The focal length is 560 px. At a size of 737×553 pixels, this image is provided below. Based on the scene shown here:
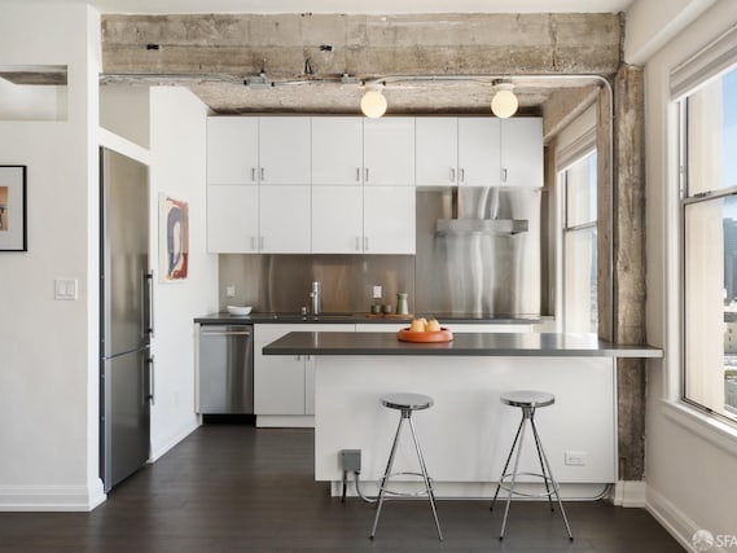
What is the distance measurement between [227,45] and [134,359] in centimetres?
206

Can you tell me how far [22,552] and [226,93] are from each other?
3.65 metres

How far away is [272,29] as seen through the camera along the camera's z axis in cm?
336

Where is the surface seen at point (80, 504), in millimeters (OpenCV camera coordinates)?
(-1618, 1282, 3159)

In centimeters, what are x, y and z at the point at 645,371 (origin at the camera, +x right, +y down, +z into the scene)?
(160, 54, 325)

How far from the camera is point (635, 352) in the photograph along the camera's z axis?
3.01 metres

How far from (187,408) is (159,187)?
185cm

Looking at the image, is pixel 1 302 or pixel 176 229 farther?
pixel 176 229

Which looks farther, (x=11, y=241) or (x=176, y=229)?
(x=176, y=229)

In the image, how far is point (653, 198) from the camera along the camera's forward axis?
317 centimetres

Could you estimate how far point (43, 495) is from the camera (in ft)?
10.4

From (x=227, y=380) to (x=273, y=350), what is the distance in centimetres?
211

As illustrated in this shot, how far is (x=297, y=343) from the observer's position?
3197 mm

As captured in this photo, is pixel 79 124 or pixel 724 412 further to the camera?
pixel 79 124

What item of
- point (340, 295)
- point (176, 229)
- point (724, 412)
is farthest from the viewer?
point (340, 295)

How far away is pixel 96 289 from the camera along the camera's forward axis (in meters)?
3.26

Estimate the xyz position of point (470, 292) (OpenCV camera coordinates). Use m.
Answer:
(1.02, 0.15, 5.60)

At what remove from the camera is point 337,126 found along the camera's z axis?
5.17 metres

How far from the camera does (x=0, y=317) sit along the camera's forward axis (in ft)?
10.4

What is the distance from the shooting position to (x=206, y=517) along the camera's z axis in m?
3.06

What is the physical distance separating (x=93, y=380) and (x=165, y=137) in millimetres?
1894

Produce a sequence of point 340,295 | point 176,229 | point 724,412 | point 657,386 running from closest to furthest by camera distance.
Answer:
1. point 724,412
2. point 657,386
3. point 176,229
4. point 340,295

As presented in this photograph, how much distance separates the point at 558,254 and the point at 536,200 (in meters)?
0.58
